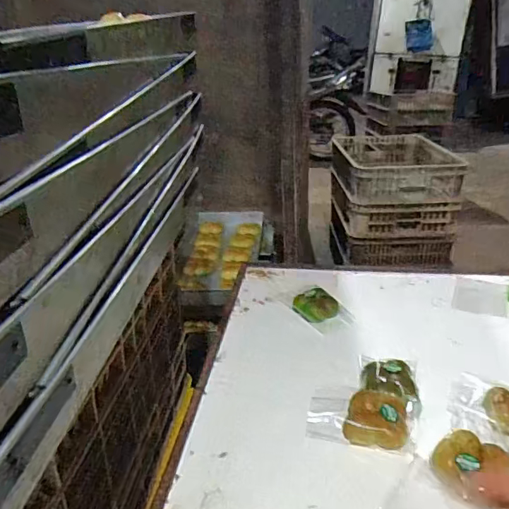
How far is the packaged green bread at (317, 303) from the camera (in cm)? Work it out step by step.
Edges: (310, 288), (350, 320)
Real size: about 13.7 cm
Size in the image = sqrt((350 - 310)^2 + (320 - 288)^2) = 51 px
Focal length: about 470 px
Distance = focal length * real size / size in the image = 470 * 13.7 / 51 = 126.3 cm
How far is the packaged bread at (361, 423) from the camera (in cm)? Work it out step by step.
Edges: (308, 410), (415, 425)
Real size: about 20.6 cm
Size in the image = sqrt((415 - 308)^2 + (425 - 410)^2) = 108 px
Distance = focal length * real size / size in the image = 470 * 20.6 / 108 = 89.6 cm
